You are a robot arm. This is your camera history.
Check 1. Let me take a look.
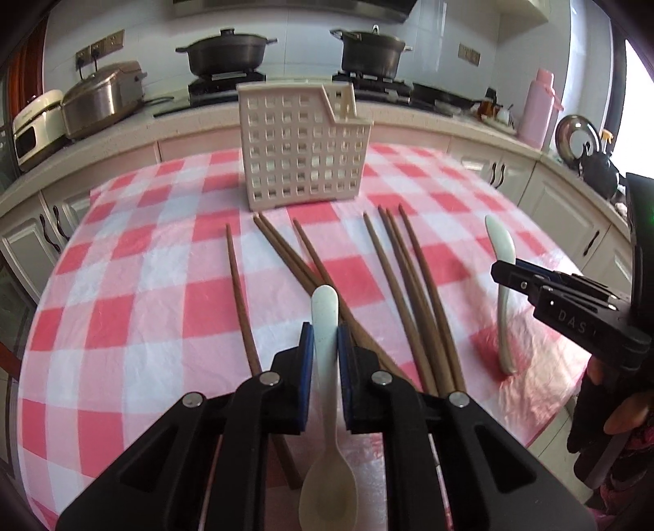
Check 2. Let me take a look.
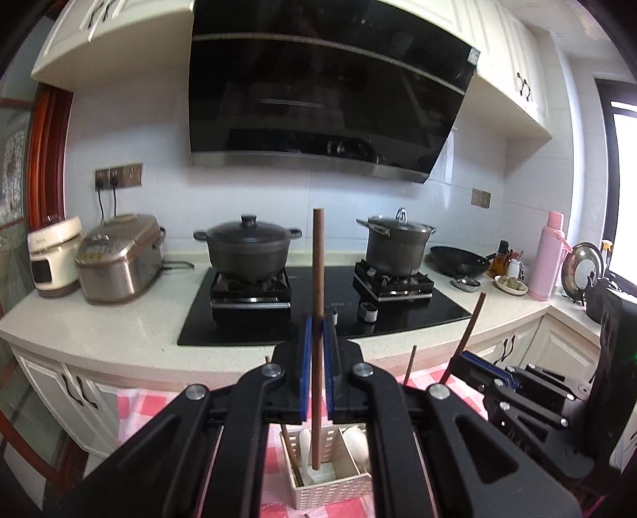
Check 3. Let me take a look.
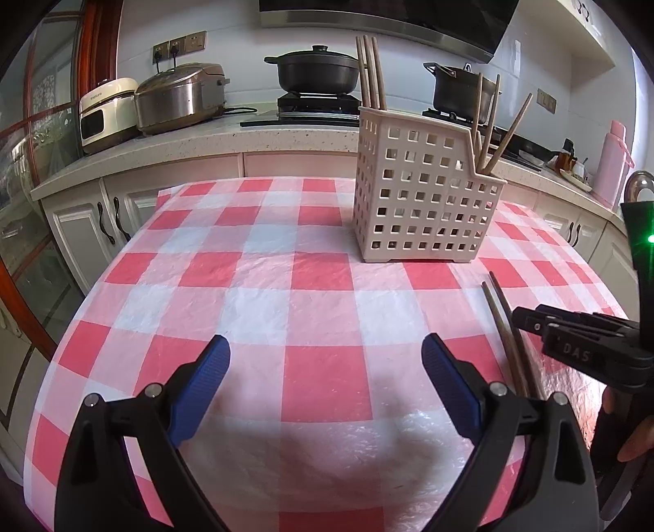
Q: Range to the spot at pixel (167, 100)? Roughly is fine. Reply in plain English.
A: From the look of it, the spot at pixel (167, 100) is 46 centimeters from the camera.
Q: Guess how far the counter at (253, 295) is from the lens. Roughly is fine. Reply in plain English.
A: From the look of it, the counter at (253, 295) is 21 centimeters from the camera.
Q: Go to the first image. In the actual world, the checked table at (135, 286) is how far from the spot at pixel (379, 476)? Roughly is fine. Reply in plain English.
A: The distance separating the checked table at (135, 286) and the spot at pixel (379, 476) is roughly 26 centimeters.
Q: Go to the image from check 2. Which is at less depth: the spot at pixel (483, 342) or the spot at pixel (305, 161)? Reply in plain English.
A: The nearer to the camera, of the spot at pixel (483, 342) and the spot at pixel (305, 161), is the spot at pixel (483, 342).
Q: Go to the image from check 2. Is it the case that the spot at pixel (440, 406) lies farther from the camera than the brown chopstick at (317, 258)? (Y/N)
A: N
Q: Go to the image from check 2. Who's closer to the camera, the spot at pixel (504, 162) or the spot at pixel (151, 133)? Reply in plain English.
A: For the spot at pixel (504, 162) versus the spot at pixel (151, 133), closer to the camera is the spot at pixel (151, 133).
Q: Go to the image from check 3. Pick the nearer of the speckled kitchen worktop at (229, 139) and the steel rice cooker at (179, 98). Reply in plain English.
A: Checking the speckled kitchen worktop at (229, 139) against the steel rice cooker at (179, 98), the one with less depth is the speckled kitchen worktop.
